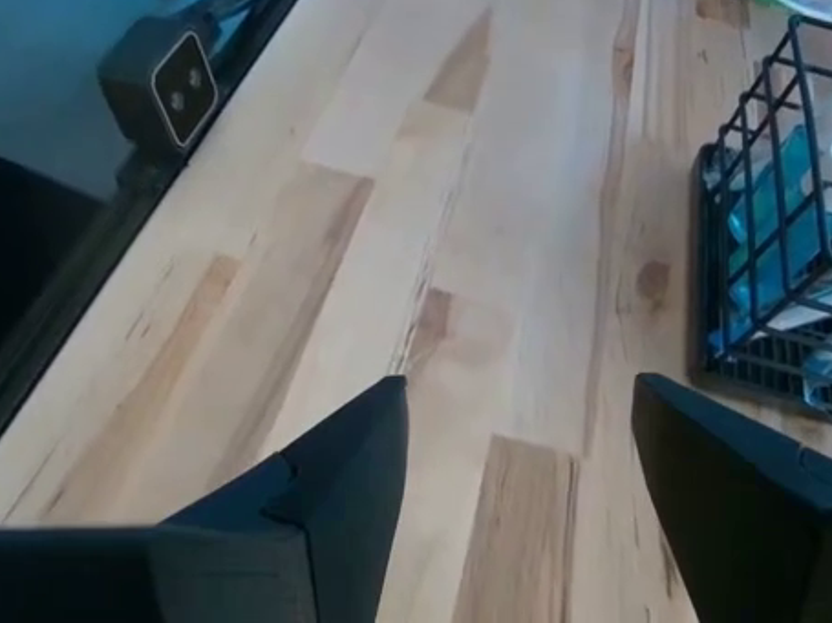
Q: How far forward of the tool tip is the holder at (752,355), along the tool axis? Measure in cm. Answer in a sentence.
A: Moving straight along its axis, the tool tip reaches the level of the holder at (752,355) after 14.7 centimetres.
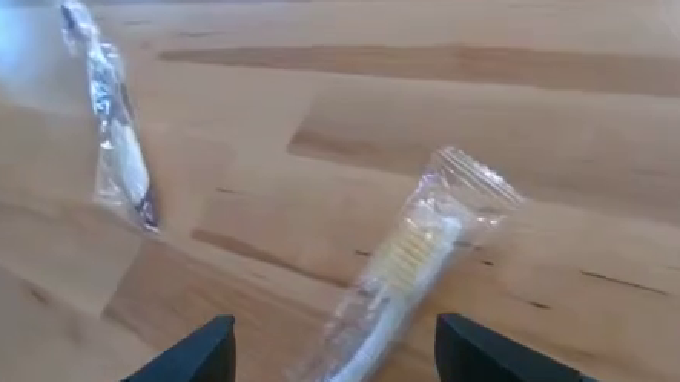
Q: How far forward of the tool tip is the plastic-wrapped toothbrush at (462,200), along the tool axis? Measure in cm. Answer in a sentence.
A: Moving straight along its axis, the tool tip reaches the level of the plastic-wrapped toothbrush at (462,200) after 6.3 centimetres.
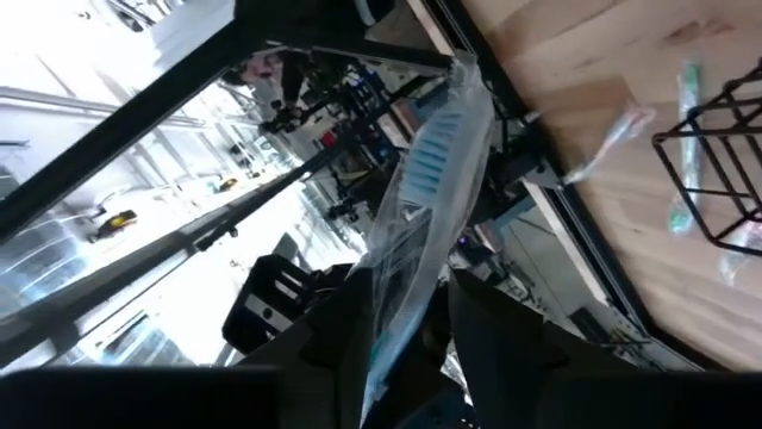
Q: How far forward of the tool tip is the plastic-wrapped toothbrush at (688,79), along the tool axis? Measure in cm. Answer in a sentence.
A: Moving straight along its axis, the tool tip reaches the level of the plastic-wrapped toothbrush at (688,79) after 21.1 centimetres.
